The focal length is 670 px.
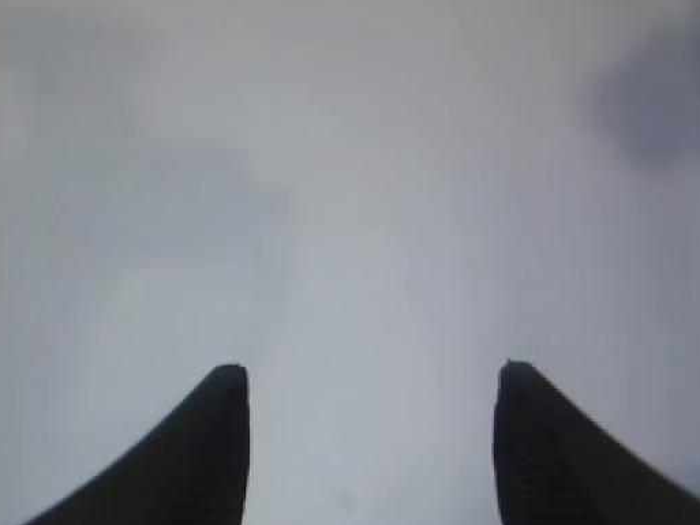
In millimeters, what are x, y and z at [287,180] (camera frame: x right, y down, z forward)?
(-36, -47, 385)

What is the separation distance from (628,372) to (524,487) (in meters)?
0.27

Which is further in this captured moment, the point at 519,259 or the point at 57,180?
the point at 57,180

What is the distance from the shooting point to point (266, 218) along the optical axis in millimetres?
387

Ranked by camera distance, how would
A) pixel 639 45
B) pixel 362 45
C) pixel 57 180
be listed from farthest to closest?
1. pixel 57 180
2. pixel 362 45
3. pixel 639 45

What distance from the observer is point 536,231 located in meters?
0.35

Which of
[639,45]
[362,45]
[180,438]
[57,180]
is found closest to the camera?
[180,438]

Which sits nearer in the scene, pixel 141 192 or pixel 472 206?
pixel 472 206

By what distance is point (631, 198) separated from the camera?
0.34 meters

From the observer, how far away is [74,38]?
1.368ft

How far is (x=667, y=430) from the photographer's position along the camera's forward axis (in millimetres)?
338

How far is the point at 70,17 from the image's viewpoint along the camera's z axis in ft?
1.37

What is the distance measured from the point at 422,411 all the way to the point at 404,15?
0.22 metres

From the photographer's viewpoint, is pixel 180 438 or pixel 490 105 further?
pixel 490 105

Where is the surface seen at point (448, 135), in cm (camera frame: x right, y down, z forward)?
(5.4, -7.0, 36.6)

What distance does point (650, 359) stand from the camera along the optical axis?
1.118ft

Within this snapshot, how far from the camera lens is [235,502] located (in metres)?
0.11

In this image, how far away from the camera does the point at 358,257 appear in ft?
1.23

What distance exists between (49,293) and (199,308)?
9.7 cm

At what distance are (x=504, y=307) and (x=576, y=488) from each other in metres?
0.28

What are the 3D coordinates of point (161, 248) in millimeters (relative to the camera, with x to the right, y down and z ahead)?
(-111, -8, 399)

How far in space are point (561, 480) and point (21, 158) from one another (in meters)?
0.42

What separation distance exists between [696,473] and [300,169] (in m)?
0.26
